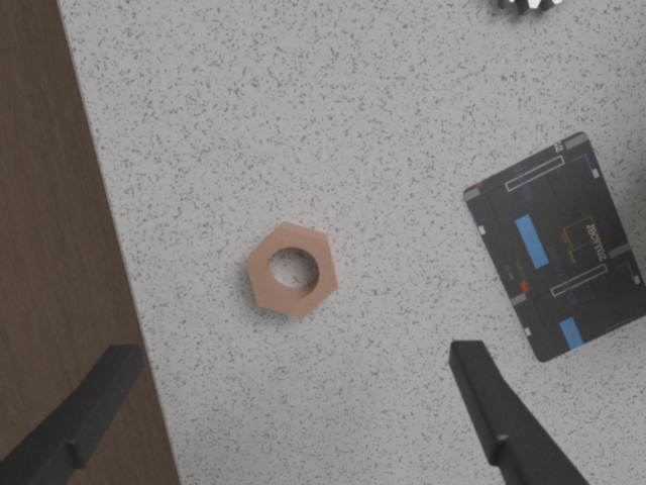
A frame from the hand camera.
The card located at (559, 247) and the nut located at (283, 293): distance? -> 11.7 centimeters
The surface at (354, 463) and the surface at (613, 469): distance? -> 12.1 centimeters
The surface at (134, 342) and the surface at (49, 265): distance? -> 30.5 centimeters
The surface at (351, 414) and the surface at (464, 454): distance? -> 5.7 centimeters
